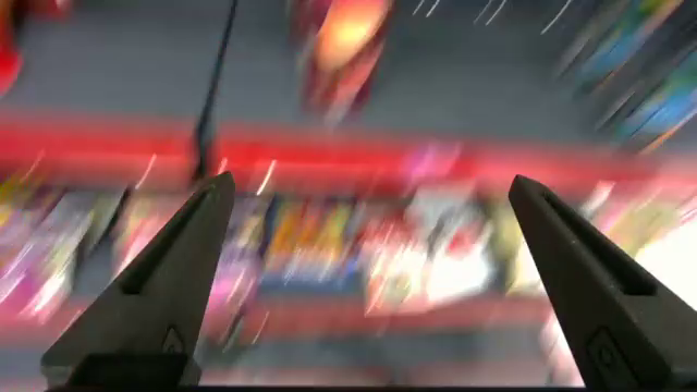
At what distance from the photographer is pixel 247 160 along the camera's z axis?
0.30m

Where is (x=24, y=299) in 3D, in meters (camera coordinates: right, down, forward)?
(-0.511, 0.154, 0.565)

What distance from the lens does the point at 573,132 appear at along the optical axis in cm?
41.1

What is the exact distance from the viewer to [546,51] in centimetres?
54.1

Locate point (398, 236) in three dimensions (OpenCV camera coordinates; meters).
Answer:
(0.104, 0.069, 0.723)

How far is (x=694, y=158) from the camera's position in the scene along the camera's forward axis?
1.379ft

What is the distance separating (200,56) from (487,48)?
0.39 metres

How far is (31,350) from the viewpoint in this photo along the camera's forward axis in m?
0.55

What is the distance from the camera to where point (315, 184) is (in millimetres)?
325

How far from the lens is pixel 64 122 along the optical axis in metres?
0.29

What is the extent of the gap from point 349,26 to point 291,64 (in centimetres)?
15.1

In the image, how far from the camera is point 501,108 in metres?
0.42

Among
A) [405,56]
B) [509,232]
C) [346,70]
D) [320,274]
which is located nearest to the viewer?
[346,70]

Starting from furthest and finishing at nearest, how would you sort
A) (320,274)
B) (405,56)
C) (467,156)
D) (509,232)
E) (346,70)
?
(509,232), (320,274), (405,56), (467,156), (346,70)

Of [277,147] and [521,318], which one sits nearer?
[277,147]

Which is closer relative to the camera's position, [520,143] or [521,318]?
[520,143]

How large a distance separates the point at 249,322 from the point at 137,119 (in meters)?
0.42

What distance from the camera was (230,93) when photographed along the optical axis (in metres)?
0.35

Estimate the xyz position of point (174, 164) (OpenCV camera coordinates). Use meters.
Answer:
(-0.143, -0.032, 0.295)

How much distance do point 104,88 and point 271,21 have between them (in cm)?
21.8

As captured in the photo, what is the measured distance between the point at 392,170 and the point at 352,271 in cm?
39.6

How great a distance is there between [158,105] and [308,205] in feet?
1.37

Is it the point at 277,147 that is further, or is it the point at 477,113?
the point at 477,113
